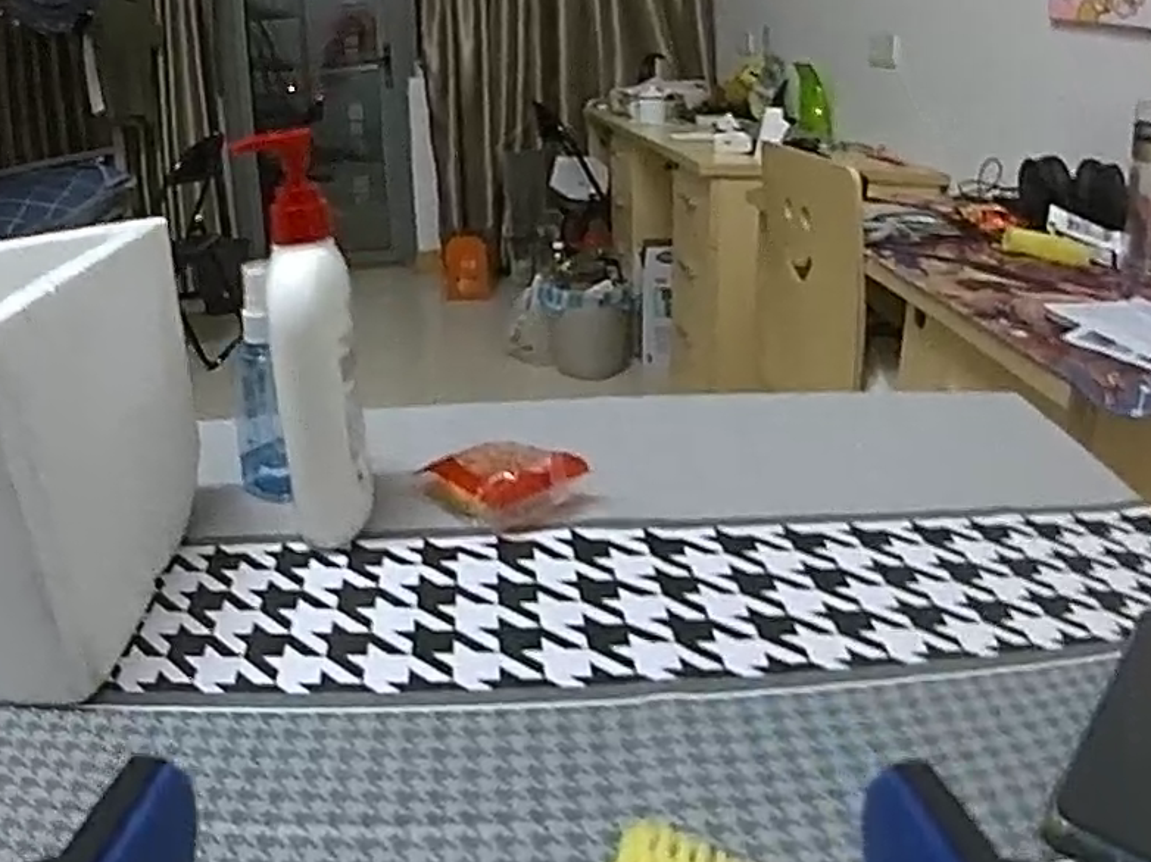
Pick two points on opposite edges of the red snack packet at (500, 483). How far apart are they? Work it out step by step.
True size ≈ 8.2 cm
Edge pixels: (423, 483), (577, 483)
Size in the image = 577 - 423 = 154 px
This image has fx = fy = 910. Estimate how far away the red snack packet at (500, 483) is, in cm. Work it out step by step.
Depth = focal length * true size / size in the image = 910 * 8.2 / 154 = 48.5 cm
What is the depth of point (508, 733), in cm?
32.4
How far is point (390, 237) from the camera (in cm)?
391.9
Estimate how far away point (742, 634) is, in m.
0.370
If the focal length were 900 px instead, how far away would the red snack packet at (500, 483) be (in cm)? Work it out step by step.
Depth = focal length * true size / size in the image = 900 * 8.2 / 154 = 47.9 cm
